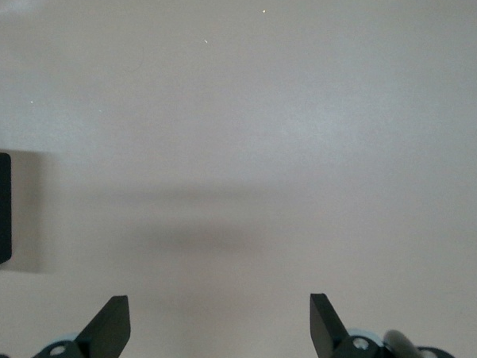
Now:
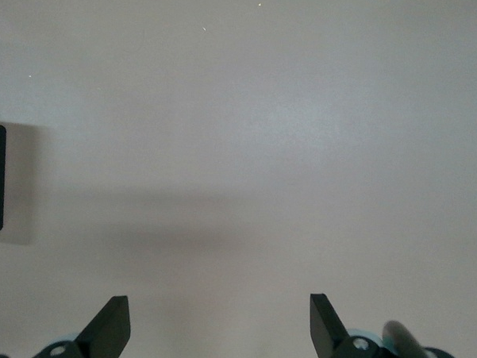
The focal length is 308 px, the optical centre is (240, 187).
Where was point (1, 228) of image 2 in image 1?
[9, 257]
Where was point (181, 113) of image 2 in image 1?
[186, 132]
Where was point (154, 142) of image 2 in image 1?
[159, 163]
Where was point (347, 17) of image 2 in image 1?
[360, 17]
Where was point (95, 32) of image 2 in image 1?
[94, 53]
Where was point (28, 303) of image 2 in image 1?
[41, 333]
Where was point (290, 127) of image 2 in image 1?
[303, 140]
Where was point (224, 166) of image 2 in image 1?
[233, 185]
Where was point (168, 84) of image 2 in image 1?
[171, 102]
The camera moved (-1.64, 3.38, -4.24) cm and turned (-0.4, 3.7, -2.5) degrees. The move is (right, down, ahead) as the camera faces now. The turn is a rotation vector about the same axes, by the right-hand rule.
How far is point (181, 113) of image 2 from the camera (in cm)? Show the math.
Same point in image 1: (186, 132)
Lens distortion: small
Without the rotation = (186, 132) rotated by (0.4, -3.7, 2.5) degrees = (168, 126)
Disparity in x = 168 - 181 = -13 px
Pixels from centre = 168 - 240 = -72 px
Depth = (focal length × move right - pixels from centre × move ahead) / disparity = (308 × (-1.64) - (-72) × (-4.24)) / (-13) = (-505.12 - 305.28) / (-13) = -810.4 / (-13) = 62.3 cm
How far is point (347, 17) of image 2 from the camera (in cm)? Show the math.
Same point in image 1: (360, 17)
Lens distortion: small
Without the rotation = (360, 17) rotated by (0.4, -3.7, 2.5) degrees = (345, 23)
Disparity in y = 23 - 17 = 6 px, too small to triangulate
Depth ≈ 58.9 cm
